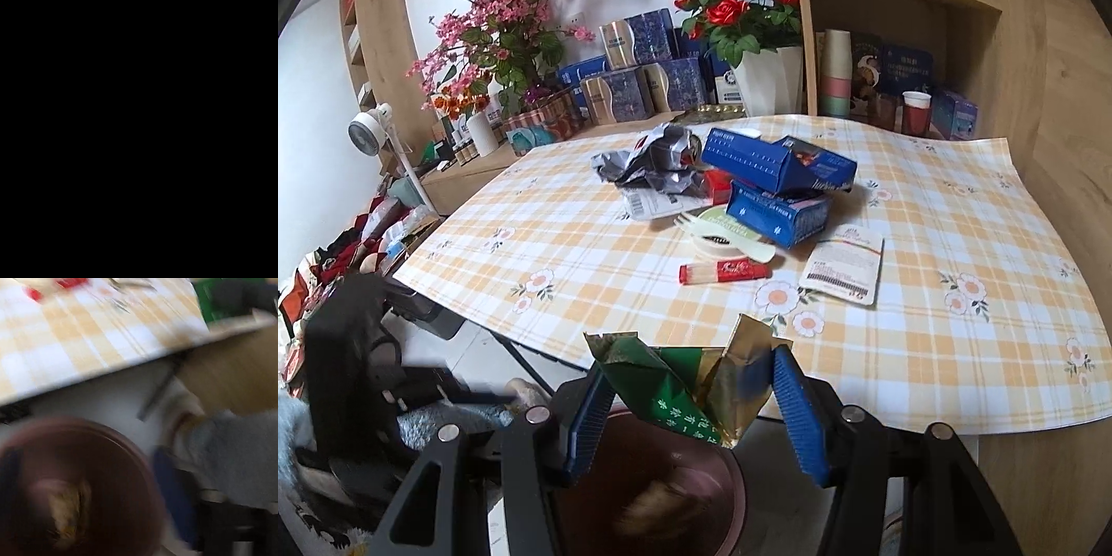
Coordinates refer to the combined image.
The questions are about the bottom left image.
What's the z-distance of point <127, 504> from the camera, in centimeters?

roughly 41 centimeters

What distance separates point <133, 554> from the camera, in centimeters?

roughly 31 centimeters

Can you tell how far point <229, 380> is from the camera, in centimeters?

roughly 79 centimeters

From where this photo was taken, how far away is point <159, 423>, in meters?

roughly 0.84 meters

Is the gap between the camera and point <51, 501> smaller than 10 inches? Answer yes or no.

no

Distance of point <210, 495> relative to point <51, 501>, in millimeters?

roughly 452 millimeters

